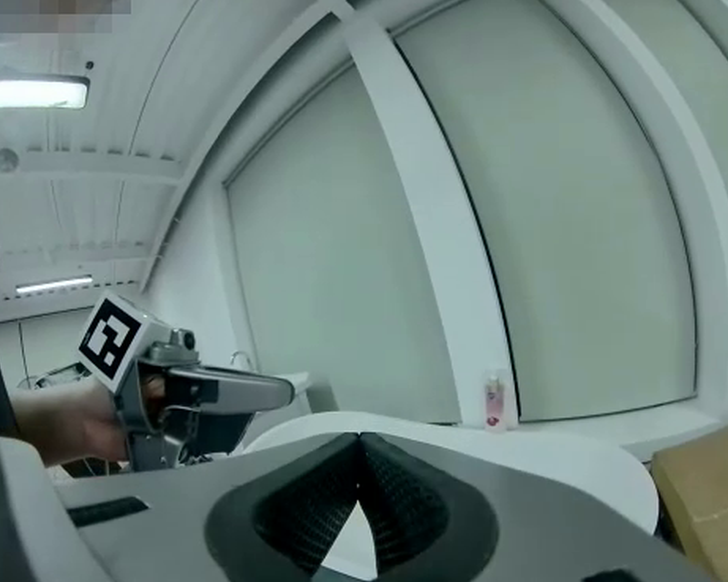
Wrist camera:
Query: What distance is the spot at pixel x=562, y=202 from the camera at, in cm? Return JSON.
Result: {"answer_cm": 74.1}
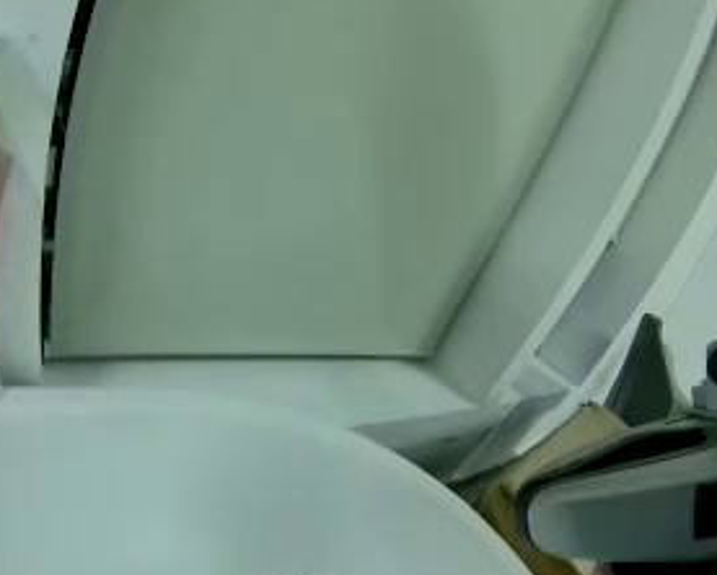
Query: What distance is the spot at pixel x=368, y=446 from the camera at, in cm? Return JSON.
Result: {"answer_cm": 40.1}
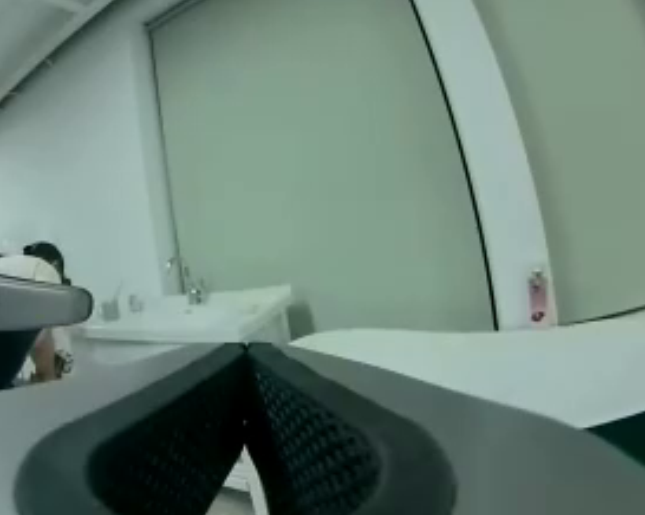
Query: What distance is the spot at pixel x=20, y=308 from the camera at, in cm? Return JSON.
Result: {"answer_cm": 19.1}
